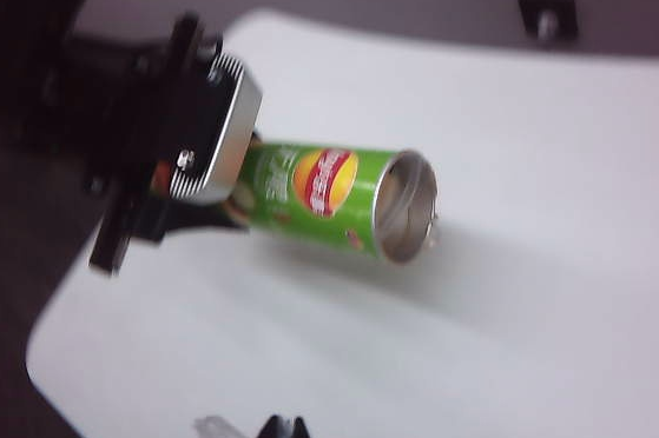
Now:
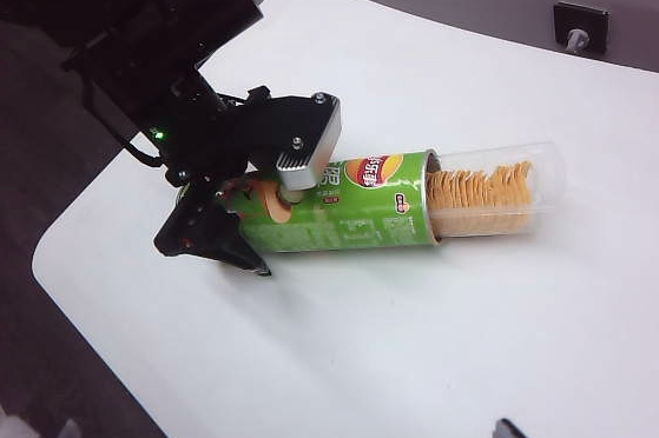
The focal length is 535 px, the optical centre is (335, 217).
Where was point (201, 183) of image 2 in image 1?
moved
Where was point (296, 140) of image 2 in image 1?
moved
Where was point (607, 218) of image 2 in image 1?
[605, 230]
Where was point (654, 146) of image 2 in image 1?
[641, 145]
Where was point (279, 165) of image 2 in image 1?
moved
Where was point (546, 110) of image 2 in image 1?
[521, 122]
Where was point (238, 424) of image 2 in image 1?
out of view
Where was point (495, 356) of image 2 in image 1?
[511, 401]
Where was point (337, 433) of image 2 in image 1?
out of view
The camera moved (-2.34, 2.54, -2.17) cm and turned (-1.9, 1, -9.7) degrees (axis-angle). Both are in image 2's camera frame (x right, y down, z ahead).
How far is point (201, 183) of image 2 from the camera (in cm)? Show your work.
Match in image 1: it moved, so can't triangulate
Depth by eye ≈ 37.2 cm
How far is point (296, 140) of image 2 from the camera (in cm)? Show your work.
Match in image 1: it moved, so can't triangulate
Depth by eye ≈ 33.4 cm
